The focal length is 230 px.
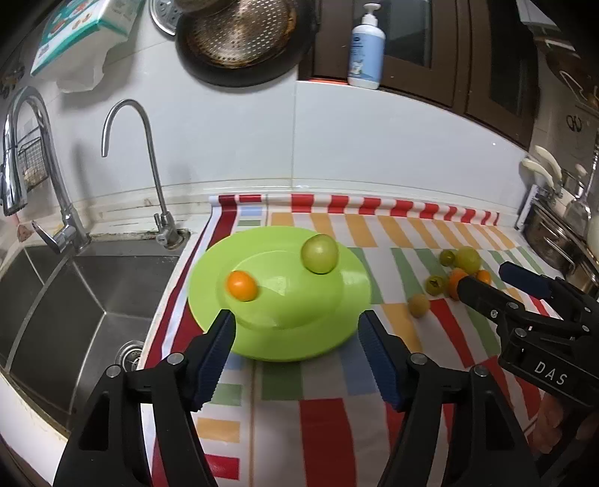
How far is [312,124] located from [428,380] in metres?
0.40

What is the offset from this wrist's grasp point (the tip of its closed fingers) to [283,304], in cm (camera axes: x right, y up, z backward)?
(-1.5, -2.2, -12.9)

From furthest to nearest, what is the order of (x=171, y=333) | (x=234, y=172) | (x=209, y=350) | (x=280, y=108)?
(x=234, y=172) > (x=280, y=108) > (x=171, y=333) > (x=209, y=350)

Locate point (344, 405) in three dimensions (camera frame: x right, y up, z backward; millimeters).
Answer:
(43, -136, -173)

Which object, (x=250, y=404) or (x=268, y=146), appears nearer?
(x=250, y=404)

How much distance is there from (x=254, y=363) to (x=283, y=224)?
0.845ft

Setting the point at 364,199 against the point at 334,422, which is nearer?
the point at 334,422

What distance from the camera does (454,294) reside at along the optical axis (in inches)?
10.43

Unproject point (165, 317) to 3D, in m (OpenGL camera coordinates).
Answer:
(-0.158, -0.075, -0.236)

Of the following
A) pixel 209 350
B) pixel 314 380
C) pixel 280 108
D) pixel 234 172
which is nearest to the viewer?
pixel 209 350

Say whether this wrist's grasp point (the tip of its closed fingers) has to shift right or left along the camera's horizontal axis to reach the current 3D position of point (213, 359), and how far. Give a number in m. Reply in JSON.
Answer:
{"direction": "left", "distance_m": 0.033}

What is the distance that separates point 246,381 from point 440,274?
0.32 meters

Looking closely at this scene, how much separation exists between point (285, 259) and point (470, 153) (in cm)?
47.6

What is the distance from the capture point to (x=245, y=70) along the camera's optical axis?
25.9cm

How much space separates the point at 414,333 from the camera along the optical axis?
234mm

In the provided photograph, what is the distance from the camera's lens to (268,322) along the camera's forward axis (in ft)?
0.78

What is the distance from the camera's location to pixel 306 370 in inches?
7.87

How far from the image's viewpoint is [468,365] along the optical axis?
0.19m

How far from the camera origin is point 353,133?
14.37 inches

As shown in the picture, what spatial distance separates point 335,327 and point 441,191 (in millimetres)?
425

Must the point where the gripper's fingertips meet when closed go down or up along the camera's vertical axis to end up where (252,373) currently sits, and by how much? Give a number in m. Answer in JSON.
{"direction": "down", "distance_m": 0.077}

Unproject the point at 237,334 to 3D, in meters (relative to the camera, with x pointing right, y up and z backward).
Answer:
(-0.058, -0.079, -0.213)

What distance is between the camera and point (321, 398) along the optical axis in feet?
0.59

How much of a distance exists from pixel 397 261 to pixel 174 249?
1.221 feet

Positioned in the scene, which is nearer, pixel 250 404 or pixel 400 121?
pixel 250 404

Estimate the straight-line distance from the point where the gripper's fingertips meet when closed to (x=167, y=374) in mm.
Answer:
82

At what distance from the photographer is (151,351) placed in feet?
0.66
